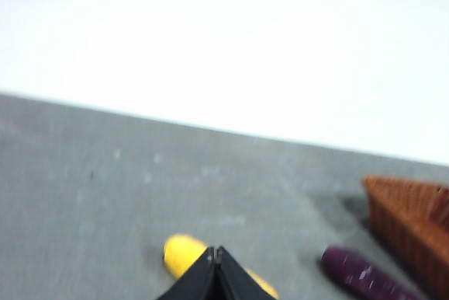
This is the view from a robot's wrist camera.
[INFO] offset from gripper axis to the eggplant at [384, 291] (cm): right: 17.5; down: 15.8
[INFO] the corn cob at [183, 252] separation from fingertips (cm): 21.8
[INFO] forward reach from the fingertips to the eggplant at [384, 291] (cm): 19.0
